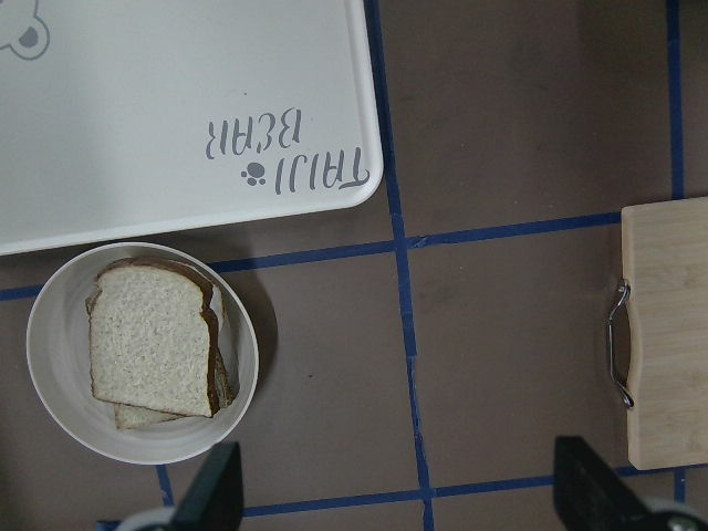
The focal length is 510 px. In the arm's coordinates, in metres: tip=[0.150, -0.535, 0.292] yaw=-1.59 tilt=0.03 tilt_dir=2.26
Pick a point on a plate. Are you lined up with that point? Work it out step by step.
Plate: at (58, 329)
Spot straight below the gripper: (379, 293)
Gap right in the picture ≈ -0.285 m
Gap up in the picture ≈ -0.027 m
Picture right, in the arm's axes = (cos(yaw), sin(yaw)) = (cos(-1.59), sin(-1.59)) = (-0.019, -1.000)
Picture up, in the arm's axes = (-sin(yaw), cos(yaw)) = (1.000, -0.019)
Move = gap right × picture right + gap up × picture up = -0.285 × (-0.019, -1.000) + (-0.027) × (1.000, -0.019) = (-0.022, 0.286) m
New position = tip + move = (0.150, -0.535) + (-0.022, 0.286) = (0.128, -0.249) m
Length of the move = √((-0.022)² + 0.286²) = 0.287 m
Lined up (within 0.02 m)? 0.287 ≥ 0.02, so no
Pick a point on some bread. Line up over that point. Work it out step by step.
Bread: at (153, 323)
Spot straight below the gripper: (379, 293)
Gap right in the picture ≈ -0.184 m
Gap up in the picture ≈ -0.015 m
Picture right, in the arm's axes = (cos(yaw), sin(yaw)) = (cos(-1.59), sin(-1.59)) = (-0.019, -1.000)
Picture up, in the arm's axes = (-sin(yaw), cos(yaw)) = (1.000, -0.019)
Move = gap right × picture right + gap up × picture up = -0.184 × (-0.019, -1.000) + (-0.015) × (1.000, -0.019) = (-0.012, 0.184) m
New position = tip + move = (0.150, -0.535) + (-0.012, 0.184) = (0.138, -0.351) m
Length of the move = √((-0.012)² + 0.184²) = 0.184 m
Lined up to begin with (within 0.02 m)? 0.184 ≥ 0.02, so no
